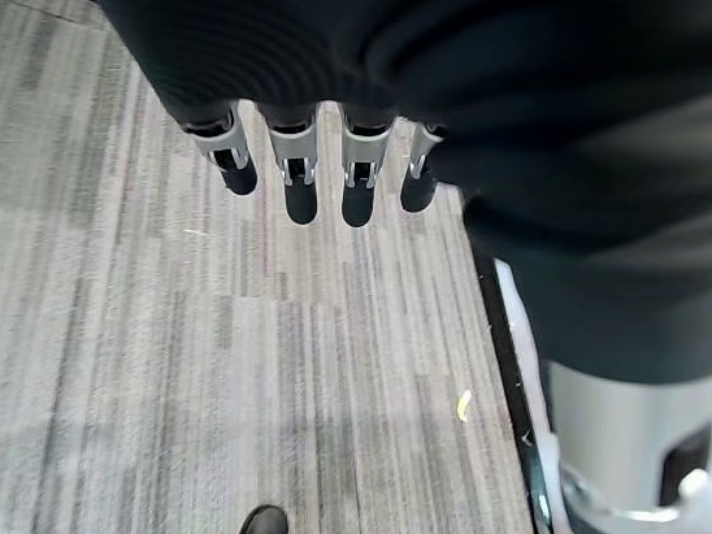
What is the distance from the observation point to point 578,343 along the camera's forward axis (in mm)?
70

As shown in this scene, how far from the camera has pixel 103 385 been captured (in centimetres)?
50.9

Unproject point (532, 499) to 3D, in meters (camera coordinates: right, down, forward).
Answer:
(0.323, 0.428, 0.751)

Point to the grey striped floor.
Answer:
(116, 367)

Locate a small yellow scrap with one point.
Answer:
(464,404)

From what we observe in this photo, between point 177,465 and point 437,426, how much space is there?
0.432 m

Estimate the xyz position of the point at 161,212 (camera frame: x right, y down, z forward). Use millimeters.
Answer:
(-301, -84, 622)

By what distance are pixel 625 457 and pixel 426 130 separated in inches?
3.28

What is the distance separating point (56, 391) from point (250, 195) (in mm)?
399

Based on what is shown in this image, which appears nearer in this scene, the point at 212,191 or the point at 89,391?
the point at 89,391

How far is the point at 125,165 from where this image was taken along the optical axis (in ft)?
2.034

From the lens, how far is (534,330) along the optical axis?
0.079 meters

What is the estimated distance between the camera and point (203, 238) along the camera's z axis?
640 mm

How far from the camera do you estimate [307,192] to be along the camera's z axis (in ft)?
0.575

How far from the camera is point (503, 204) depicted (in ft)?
0.212

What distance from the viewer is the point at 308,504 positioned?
58.0 cm

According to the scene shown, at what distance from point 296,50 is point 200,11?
0.58 inches

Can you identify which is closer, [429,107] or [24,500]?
[429,107]

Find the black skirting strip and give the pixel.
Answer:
(508, 367)

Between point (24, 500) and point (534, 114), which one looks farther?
point (24, 500)
